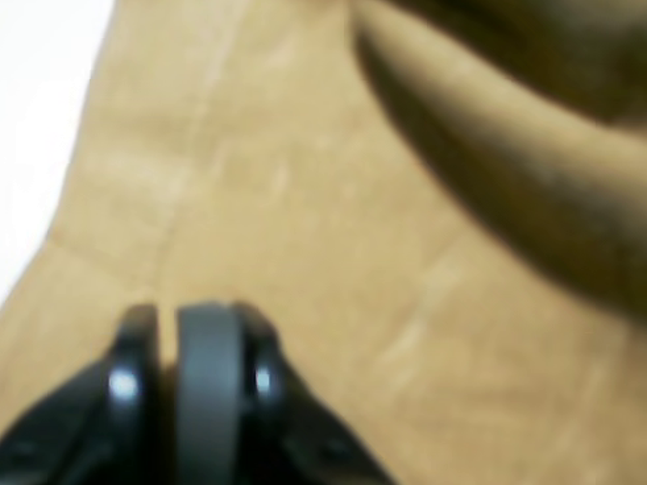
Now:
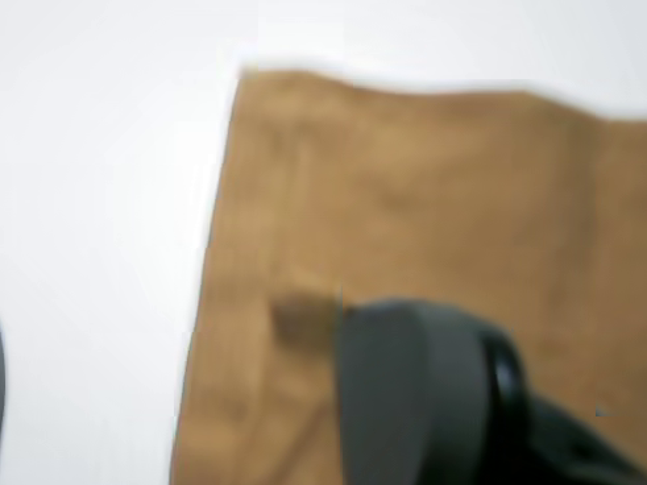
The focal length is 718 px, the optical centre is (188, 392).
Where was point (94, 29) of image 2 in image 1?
out of view
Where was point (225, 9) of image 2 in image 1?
out of view
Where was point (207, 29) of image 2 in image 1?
out of view
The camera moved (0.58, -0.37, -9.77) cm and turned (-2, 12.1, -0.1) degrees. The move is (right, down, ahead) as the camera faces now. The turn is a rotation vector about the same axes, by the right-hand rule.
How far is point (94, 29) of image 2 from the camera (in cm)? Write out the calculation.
Match in image 1: out of view, so can't triangulate
Estimated depth ~ 24.2 cm
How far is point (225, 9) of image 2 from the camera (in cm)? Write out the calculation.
Match in image 1: out of view, so can't triangulate
Estimated depth ~ 22.7 cm
